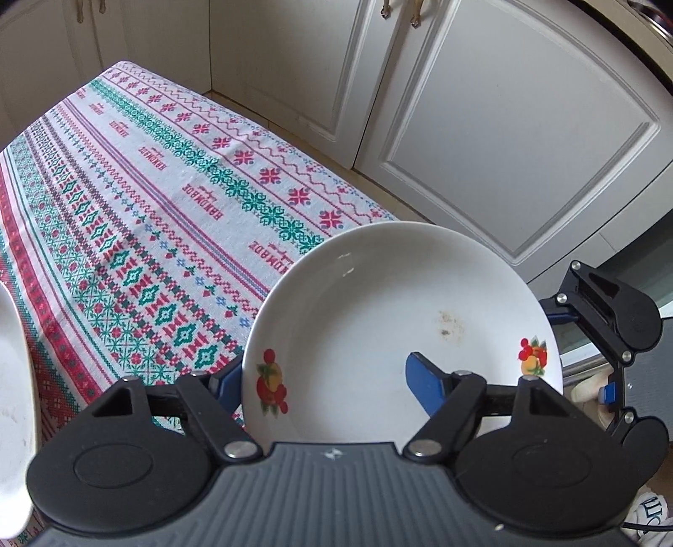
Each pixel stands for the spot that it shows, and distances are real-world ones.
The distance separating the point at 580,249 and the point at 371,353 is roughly 691 millimetres.
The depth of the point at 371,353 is 168 millimetres.
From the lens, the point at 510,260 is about 740 millimetres away.
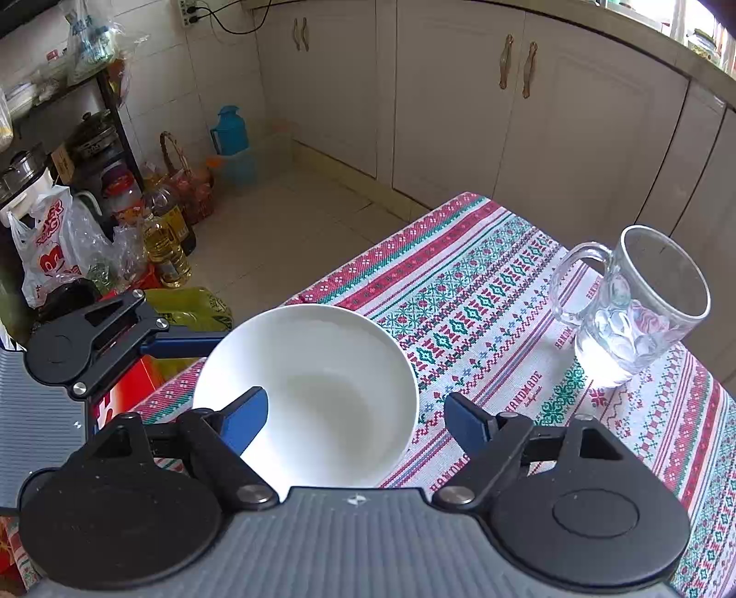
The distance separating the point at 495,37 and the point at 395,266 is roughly 703 millimetres.
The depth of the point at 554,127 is 592 millimetres.
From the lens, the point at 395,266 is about 286 millimetres away.
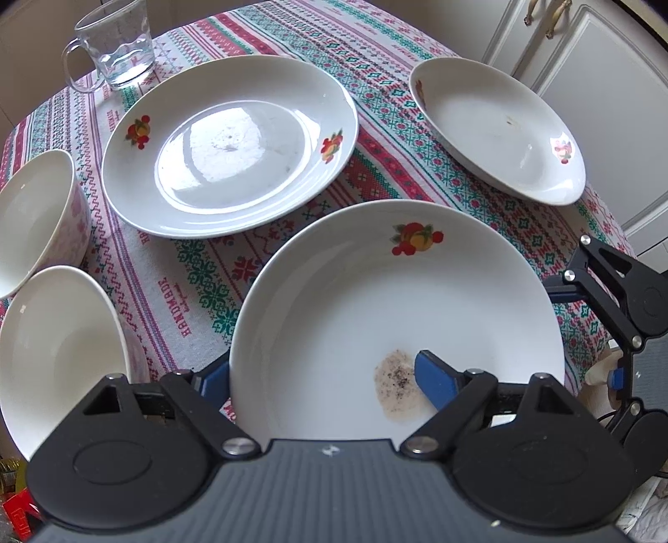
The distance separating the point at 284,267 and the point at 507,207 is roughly 185 millimetres.
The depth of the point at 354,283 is 166 millimetres.
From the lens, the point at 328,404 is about 149 millimetres away.
